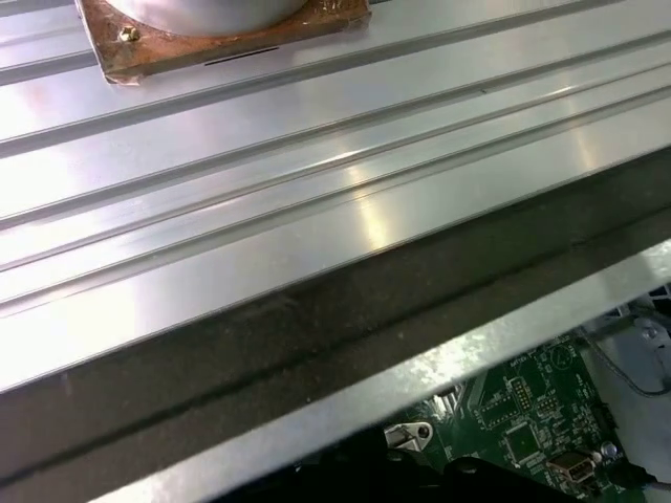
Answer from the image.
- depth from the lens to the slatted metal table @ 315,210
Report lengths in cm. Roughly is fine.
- ~6 centimeters
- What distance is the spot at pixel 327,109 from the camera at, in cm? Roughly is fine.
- ~6 centimeters
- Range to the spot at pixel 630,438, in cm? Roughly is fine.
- ~23 centimeters
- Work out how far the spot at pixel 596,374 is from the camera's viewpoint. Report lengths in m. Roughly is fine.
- ~0.23 meters
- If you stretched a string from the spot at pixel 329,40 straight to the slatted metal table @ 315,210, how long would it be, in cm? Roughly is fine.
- ~3 centimeters
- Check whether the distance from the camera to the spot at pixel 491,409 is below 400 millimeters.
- yes
